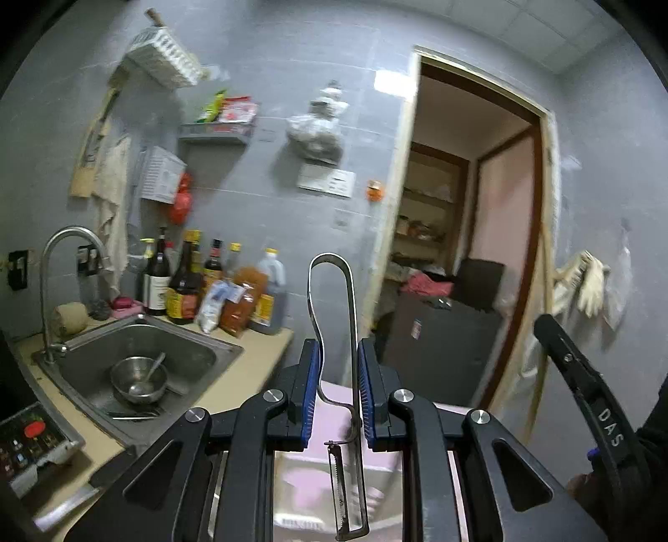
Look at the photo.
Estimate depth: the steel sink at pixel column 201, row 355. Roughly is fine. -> Roughly 23 in.
